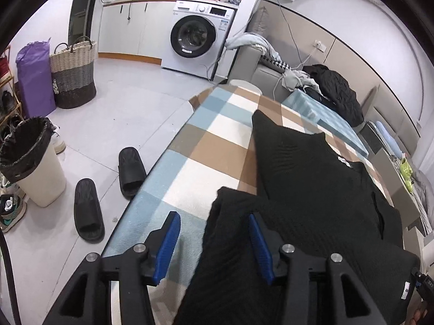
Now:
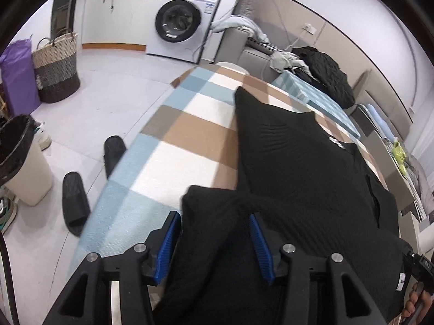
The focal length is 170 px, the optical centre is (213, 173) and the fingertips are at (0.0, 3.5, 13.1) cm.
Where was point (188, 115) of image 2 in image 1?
[211, 135]
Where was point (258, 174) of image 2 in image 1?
[274, 192]
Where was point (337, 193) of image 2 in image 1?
[342, 210]
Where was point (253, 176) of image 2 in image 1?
[270, 194]
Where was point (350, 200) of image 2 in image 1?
[355, 217]
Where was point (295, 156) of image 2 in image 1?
[306, 175]
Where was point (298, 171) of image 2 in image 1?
[308, 190]
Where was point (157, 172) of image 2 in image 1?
[186, 186]
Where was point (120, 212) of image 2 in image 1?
[151, 221]
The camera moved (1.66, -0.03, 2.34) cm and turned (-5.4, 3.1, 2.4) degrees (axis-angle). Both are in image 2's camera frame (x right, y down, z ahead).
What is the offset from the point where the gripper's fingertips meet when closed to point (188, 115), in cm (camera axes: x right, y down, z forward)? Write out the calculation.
In image 1: (211, 135)
Lens distortion: too large to triangulate
Depth ≈ 24.0 cm
Right of the camera ≈ -3.7 cm
Down from the camera ≈ -8.6 cm
Offset = (right, down, depth) - fingertips = (-3.7, -8.6, 24.0) - (0.0, 3.5, 13.1) = (-3.7, -12.1, 10.9) cm
If I closed now, would that point be between the fingertips? no
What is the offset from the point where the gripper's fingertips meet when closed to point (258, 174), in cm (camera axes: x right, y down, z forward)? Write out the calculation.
In image 1: (274, 192)
Lens distortion: small
Corrected for the turn = (274, 192) rotated by (5.4, -3.1, -2.4) degrees = (264, 173)
Shift in x = 264 - 258 = 6 px, too small to triangulate
Depth ≈ 19.4 cm
Right of the camera ≈ 5.4 cm
Down from the camera ≈ 0.2 cm
Offset = (right, down, depth) - fingertips = (5.4, 0.2, 19.4) - (0.0, 3.5, 13.1) = (5.4, -3.3, 6.3) cm
If I closed now, would that point be between the fingertips? no
